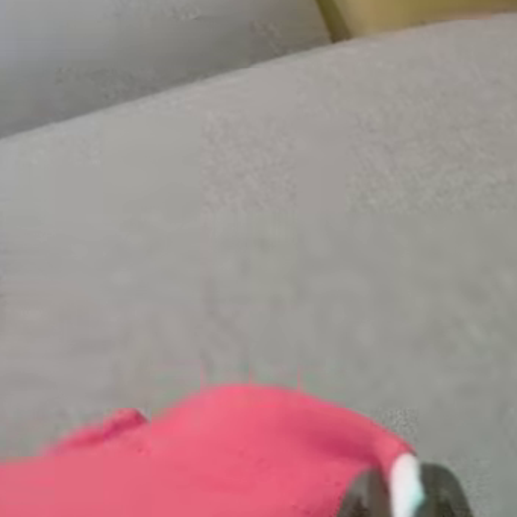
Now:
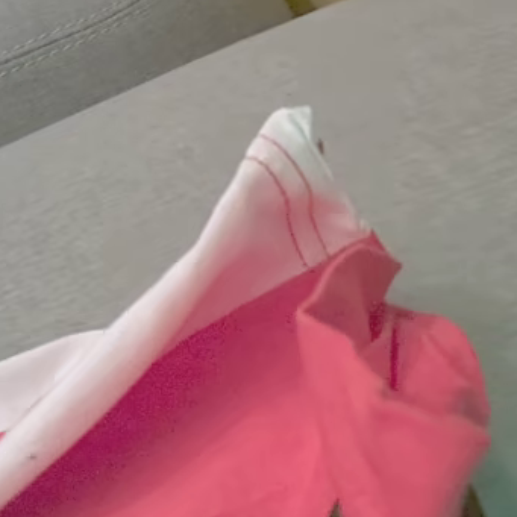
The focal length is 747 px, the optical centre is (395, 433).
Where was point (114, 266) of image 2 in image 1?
[148, 212]
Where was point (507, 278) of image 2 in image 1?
[411, 252]
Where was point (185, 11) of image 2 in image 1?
[239, 30]
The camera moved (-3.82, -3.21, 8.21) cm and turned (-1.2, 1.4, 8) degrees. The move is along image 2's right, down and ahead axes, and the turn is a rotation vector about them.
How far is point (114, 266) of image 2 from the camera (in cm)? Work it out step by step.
Same point in image 1: (148, 212)
Lens distortion: small
Without the rotation = (148, 212) rotated by (1.2, -1.4, -8) degrees = (96, 231)
Parallax in y = 231 − 266 = -35 px
Pixels from centre = 231 − 433 = -202 px
Depth = (focal length × move down − pixels from centre × move ahead) ÷ parallax = (747 × (-3.21) − (-202) × 8.21) ÷ (-35) = (-2397.87 − (-1658.42)) ÷ (-35) = -739.45 ÷ (-35) = 21.1 cm
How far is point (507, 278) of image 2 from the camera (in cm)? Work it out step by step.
Same point in image 1: (411, 252)
Lens distortion: small
Without the rotation = (411, 252) rotated by (1.2, -1.4, -8) degrees = (366, 236)
Parallax in x = 366 − 507 = -141 px
Pixels from centre = 366 − 395 = -29 px
Depth = (focal length × move right − pixels from centre × move ahead) ÷ parallax = (747 × (-3.82) − (-29) × 8.21) ÷ (-141) = (-2853.54 − (-238.09)) ÷ (-141) = -2615.45 ÷ (-141) = 18.5 cm
